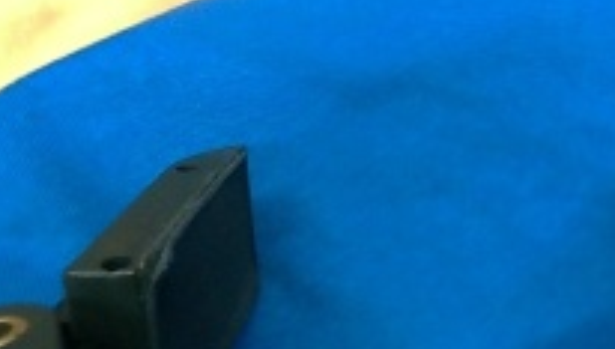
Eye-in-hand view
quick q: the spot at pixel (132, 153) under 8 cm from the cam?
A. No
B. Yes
A.
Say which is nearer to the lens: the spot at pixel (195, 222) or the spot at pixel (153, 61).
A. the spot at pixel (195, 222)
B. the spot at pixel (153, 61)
A.
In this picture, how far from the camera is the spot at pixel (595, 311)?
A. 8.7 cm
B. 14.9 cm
A.
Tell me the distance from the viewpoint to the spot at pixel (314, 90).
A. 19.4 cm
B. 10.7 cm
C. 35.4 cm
B.
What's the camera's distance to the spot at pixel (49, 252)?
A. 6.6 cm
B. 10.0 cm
B.
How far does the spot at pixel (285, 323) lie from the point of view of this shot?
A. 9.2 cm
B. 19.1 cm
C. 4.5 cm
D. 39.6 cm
A.
